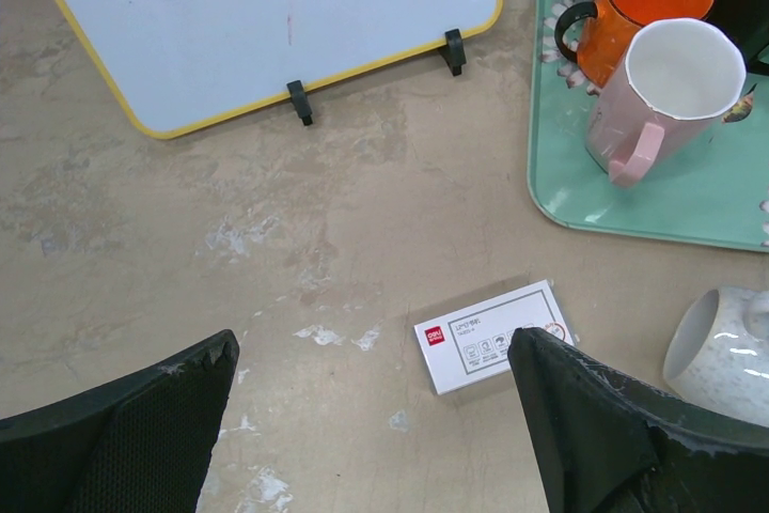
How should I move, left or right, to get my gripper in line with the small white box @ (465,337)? right
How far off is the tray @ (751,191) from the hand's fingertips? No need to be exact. around 17 inches
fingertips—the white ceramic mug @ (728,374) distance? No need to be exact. around 10 inches
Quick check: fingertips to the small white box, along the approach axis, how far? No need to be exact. around 4 inches
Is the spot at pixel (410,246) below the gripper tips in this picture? no
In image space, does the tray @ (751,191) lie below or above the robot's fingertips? above
